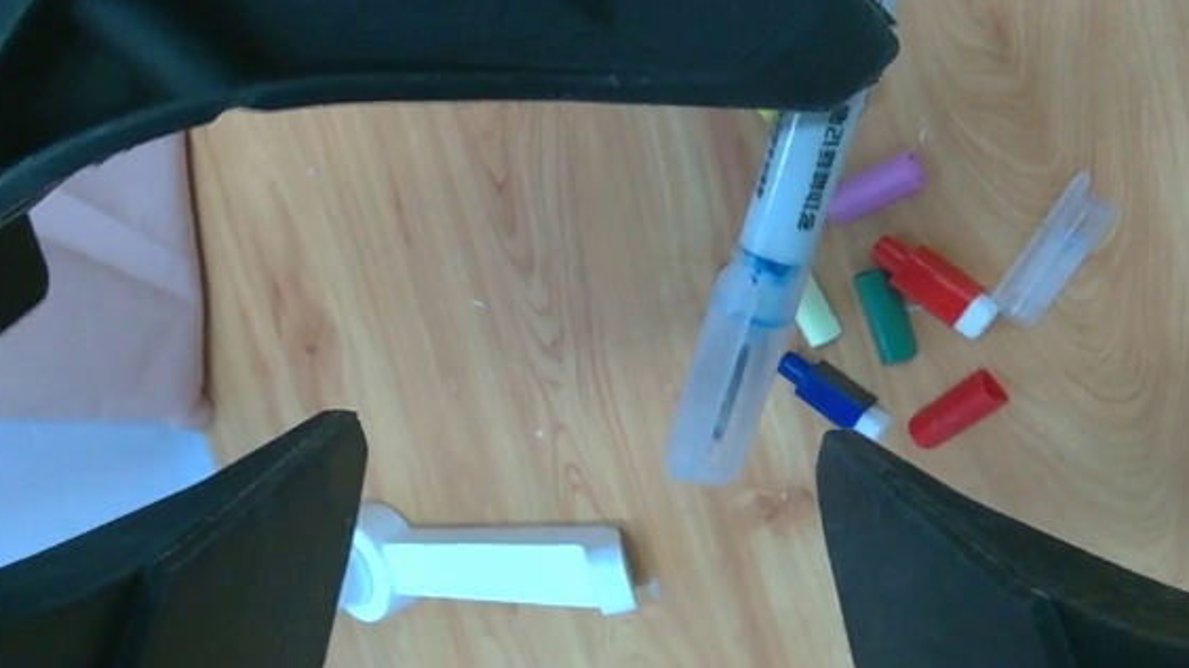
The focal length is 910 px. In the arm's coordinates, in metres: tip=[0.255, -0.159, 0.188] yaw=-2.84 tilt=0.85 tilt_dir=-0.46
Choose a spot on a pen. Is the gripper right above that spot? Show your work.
Pen: at (709, 426)
Where the gripper would land: (958, 253)
Offset right in the picture ~ 0.017 m (measured parallel to the ground, though from here the point appears left of the landing spot)
Offset up in the picture ~ 0.003 m
Picture right, in the arm's axes = (cos(yaw), sin(yaw)) = (cos(-2.84), sin(-2.84)) = (-0.955, -0.297)
Picture up, in the arm's axes = (-sin(yaw), cos(yaw)) = (0.297, -0.955)
Move = offset right * picture right + offset up * picture up = 0.017 * (-0.955, -0.297) + 0.003 * (0.297, -0.955) = (-0.015, -0.008) m
New position = tip + move = (0.255, -0.159) + (-0.015, -0.008) = (0.240, -0.167) m
Distance to move = sqrt((-0.015)**2 + (-0.008)**2) = 0.017 m
Lined up (within 0.02 m)? 0.017 < 0.02, so yes
